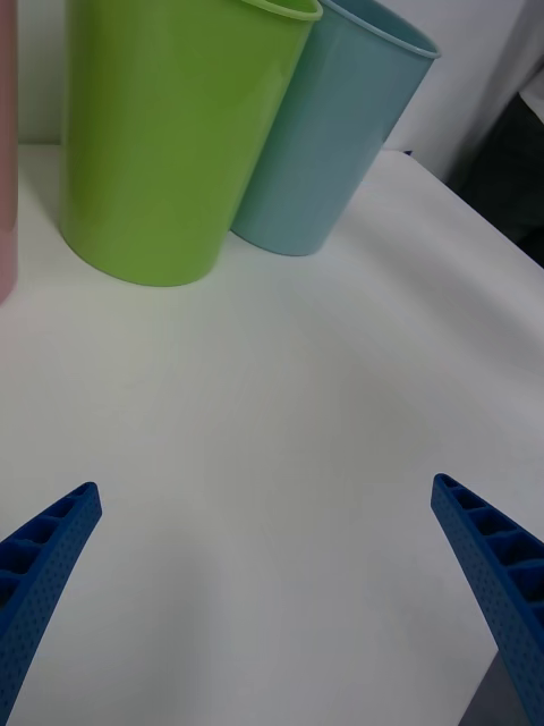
The spot at pixel x=189, y=563 — depth, in millimetres?
Answer: 242
I want to know how far the spot at pixel x=473, y=692 is from the camera. (Unit: millimetres)
Answer: 253
How far off is the spot at pixel x=102, y=602 from whoever took this picture, in millimetres?
Answer: 215
From the spot at pixel x=163, y=289, how far is the spot at pixel x=102, y=602, in millimetres?
Answer: 234
the depth at the spot at pixel x=118, y=295, in millimetres?
Answer: 344
i need the depth for the spot at pixel x=203, y=682
(Unit: millimetres)
Answer: 210
How far away does the spot at pixel x=163, y=289 sit from the point where this was shot, in millimetres?
Answer: 367
